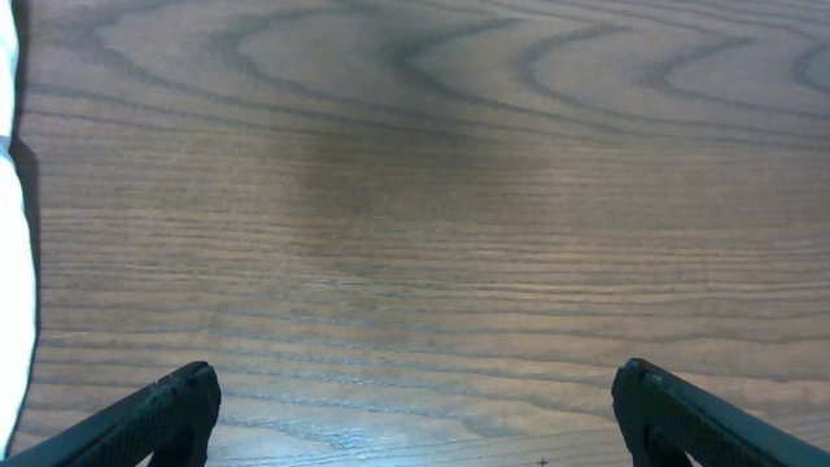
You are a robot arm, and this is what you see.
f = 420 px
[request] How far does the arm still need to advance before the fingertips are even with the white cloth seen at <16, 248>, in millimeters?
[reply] Approximately 127 mm.
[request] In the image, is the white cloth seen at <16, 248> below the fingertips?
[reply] No.
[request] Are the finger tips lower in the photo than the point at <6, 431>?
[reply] No.
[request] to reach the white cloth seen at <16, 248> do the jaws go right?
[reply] No.
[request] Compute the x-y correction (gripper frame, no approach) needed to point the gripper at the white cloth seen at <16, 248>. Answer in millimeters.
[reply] Left by 216 mm and down by 33 mm.
